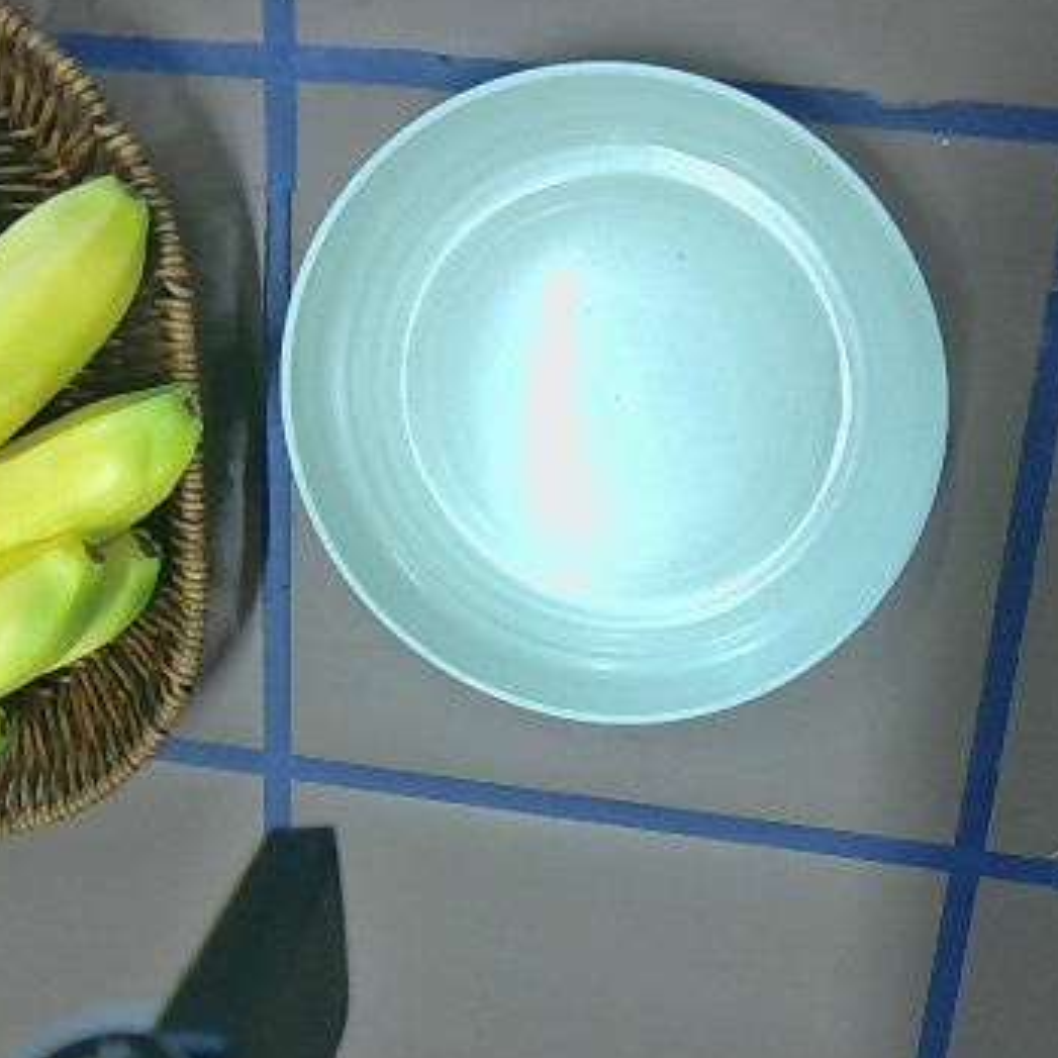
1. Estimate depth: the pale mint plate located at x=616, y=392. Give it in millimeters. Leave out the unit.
430
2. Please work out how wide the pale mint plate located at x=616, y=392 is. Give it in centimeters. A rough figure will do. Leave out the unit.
19
